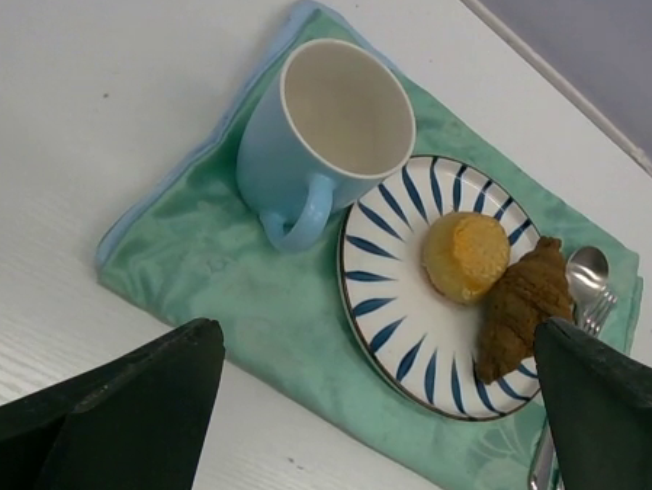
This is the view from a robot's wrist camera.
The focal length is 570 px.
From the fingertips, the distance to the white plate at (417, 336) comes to 24 centimeters.
